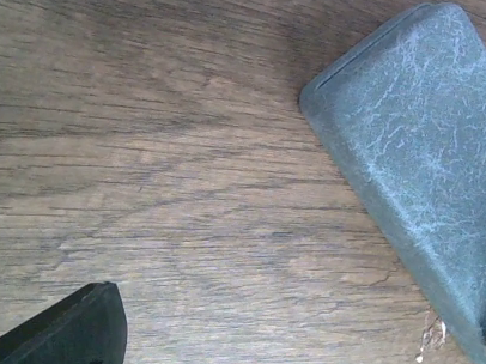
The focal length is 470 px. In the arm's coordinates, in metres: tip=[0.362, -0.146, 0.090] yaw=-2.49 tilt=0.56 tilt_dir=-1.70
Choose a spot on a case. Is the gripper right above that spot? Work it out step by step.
Case: at (461, 181)
Spot straight below the gripper: (221, 224)
Error right in the picture ≈ 0.079 m
Error up in the picture ≈ 0.015 m
Picture right, in the arm's axes = (cos(yaw), sin(yaw)) = (cos(-2.49), sin(-2.49)) = (-0.795, -0.606)
Picture up, in the arm's axes = (-sin(yaw), cos(yaw)) = (0.606, -0.795)
Move = error right × picture right + error up × picture up = 0.079 × (-0.795, -0.606) + 0.015 × (0.606, -0.795) = (-0.054, -0.060) m
Goal = tip + move = (0.362, -0.146) + (-0.054, -0.060) = (0.308, -0.206) m
Distance to move = √((-0.054)² + (-0.060)²) = 0.081 m
Lined up (within 0.02 m)? 0.081 ≥ 0.02, so no
